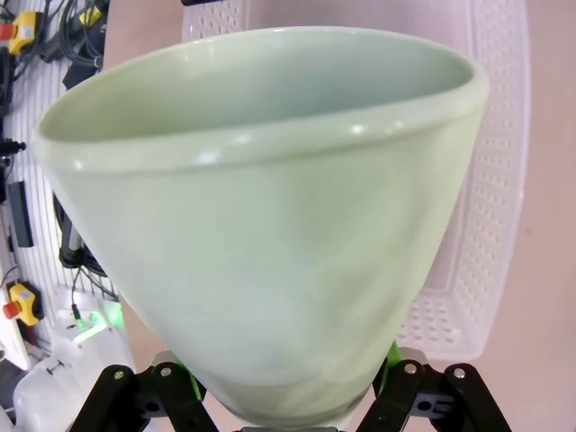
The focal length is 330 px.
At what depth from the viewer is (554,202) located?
212 mm

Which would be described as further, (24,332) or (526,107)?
(24,332)

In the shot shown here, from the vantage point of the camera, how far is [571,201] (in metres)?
0.207

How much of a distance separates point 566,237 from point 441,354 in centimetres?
16.3

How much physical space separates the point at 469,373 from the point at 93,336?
60.2 cm

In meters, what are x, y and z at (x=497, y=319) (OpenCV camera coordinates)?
(0.186, 0.082, 0.245)

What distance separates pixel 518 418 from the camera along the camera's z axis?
0.849 ft

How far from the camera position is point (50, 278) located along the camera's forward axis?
578 mm

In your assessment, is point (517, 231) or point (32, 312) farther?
point (32, 312)

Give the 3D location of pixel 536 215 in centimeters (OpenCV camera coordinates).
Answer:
(20.7, -1.0, 21.9)

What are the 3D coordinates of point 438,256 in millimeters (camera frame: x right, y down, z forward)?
(121, 23, 247)

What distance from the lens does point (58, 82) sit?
46.3cm

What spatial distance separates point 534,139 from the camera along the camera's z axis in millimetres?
207

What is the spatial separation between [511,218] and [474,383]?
11.7 cm

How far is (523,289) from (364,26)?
0.260 m

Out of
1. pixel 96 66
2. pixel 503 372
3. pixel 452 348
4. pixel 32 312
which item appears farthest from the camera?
pixel 32 312

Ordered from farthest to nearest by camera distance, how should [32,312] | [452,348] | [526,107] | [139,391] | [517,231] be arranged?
[32,312] > [517,231] > [452,348] > [526,107] > [139,391]

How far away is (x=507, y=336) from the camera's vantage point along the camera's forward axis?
0.806 ft

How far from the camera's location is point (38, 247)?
56.8 centimetres

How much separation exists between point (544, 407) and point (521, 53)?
14.26 inches

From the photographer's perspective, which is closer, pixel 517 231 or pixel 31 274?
pixel 517 231

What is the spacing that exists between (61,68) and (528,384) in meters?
0.850

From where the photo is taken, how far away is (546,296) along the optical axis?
22.9 centimetres
